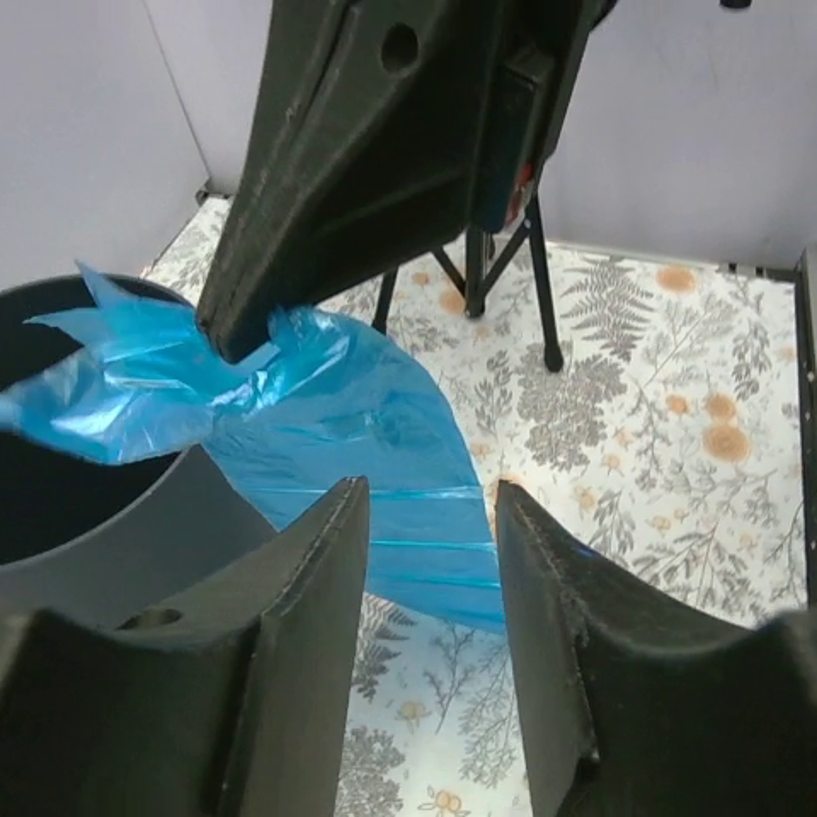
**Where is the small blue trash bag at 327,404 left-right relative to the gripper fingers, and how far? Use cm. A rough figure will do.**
left 3

